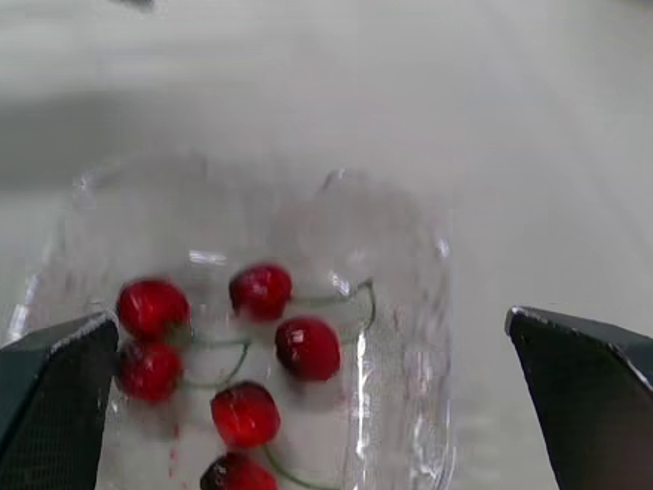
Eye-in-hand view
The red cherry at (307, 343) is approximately 2.9 cm in width.
